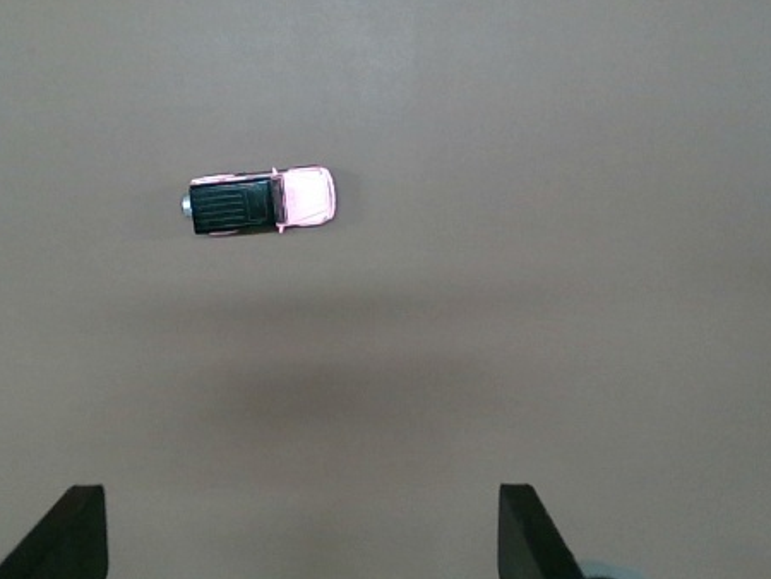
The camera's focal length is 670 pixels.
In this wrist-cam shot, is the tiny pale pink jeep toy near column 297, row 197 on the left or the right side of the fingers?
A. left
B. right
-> A
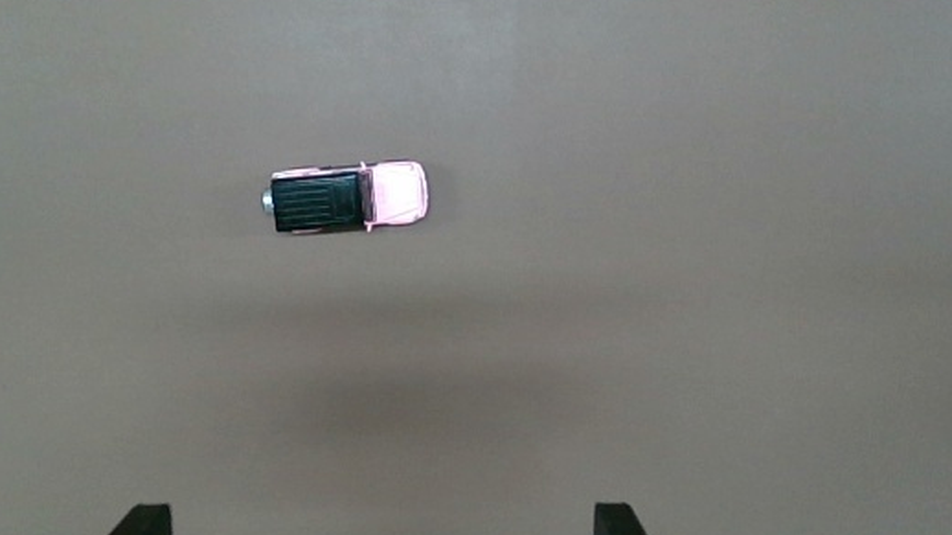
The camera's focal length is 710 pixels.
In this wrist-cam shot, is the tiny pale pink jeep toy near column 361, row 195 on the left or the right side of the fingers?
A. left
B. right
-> A
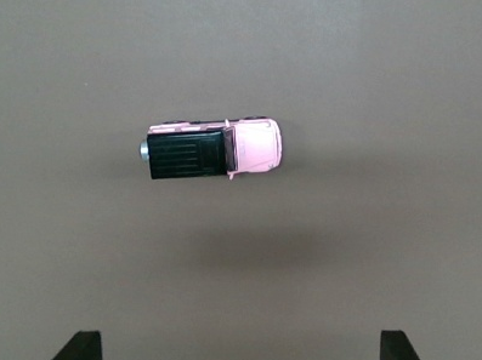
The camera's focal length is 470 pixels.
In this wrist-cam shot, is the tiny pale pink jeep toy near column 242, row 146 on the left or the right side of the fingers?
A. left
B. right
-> A
